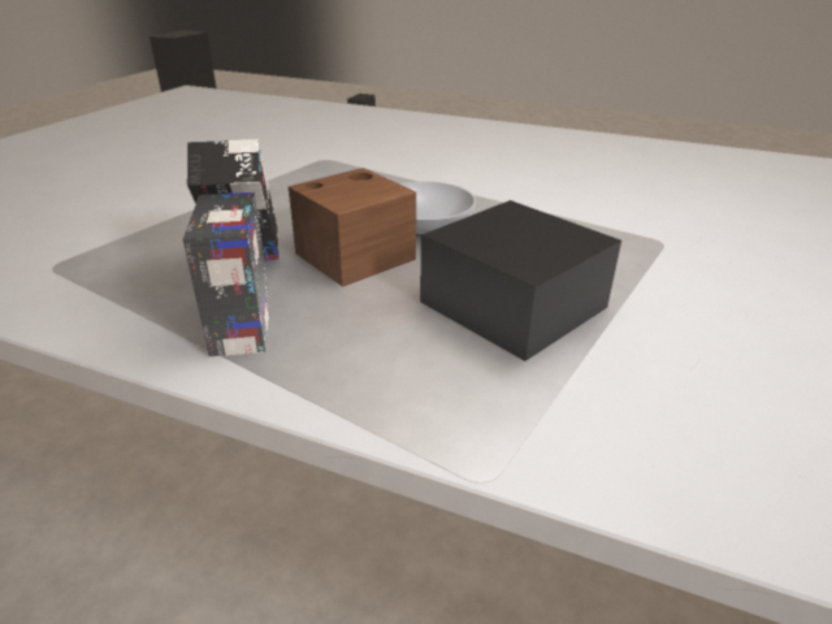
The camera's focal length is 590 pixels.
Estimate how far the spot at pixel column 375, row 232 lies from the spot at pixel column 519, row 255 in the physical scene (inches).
6.3 inches
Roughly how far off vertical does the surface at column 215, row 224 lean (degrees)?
90°
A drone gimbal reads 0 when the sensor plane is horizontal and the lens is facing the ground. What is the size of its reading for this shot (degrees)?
57°
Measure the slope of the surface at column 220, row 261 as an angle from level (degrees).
90°
